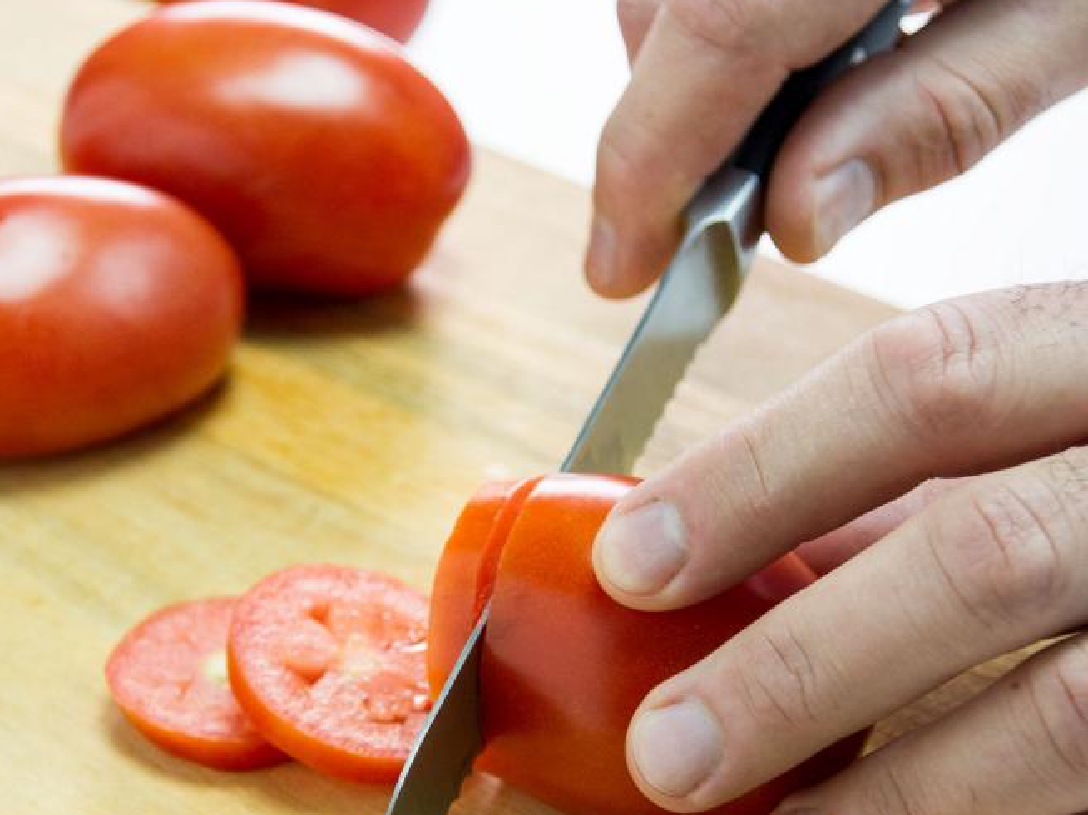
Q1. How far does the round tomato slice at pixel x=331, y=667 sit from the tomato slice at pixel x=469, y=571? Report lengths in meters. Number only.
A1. 0.034

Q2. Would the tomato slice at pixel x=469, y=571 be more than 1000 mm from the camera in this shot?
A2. no

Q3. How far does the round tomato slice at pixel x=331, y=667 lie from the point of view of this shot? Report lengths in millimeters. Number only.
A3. 491

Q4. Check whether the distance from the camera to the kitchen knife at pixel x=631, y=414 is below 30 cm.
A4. no

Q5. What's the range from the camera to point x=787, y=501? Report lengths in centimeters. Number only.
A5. 44.7

